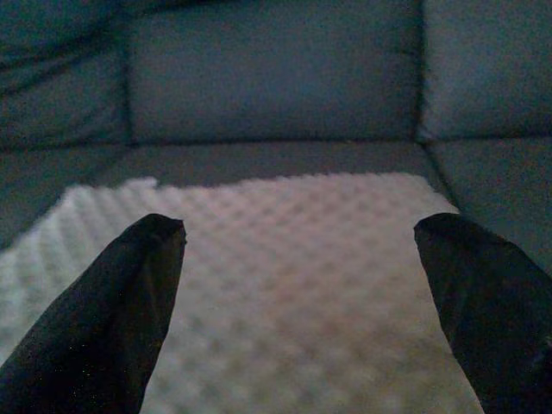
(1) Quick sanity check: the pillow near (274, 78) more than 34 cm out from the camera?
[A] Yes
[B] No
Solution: [A]
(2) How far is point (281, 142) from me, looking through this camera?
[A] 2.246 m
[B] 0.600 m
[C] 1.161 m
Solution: [B]
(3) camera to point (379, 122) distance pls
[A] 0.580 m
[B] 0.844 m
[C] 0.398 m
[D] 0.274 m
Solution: [A]
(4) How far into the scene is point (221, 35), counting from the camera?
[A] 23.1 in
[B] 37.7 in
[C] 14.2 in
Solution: [A]
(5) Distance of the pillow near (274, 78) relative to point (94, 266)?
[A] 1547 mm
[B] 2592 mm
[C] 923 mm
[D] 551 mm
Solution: [D]
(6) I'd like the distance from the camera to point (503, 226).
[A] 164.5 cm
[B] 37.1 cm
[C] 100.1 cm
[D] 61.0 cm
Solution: [B]
